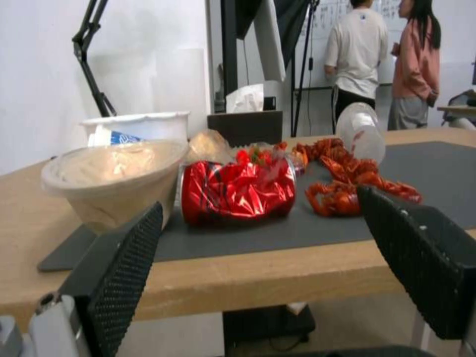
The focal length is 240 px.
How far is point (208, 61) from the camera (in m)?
0.78
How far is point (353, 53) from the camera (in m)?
1.95
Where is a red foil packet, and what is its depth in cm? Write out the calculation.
Location: (218, 192)
Endpoints: (180, 195), (295, 185)
Size in pixels = √((295 - 180)² + (195 - 185)²) = 115 px
True size ≈ 12.6 cm
Depth = focal length · true size / size in pixels = 240 · 12.6 / 115 = 26.3 cm
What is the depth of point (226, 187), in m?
0.28
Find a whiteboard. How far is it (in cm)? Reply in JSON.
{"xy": [325, 23], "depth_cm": 240.3}
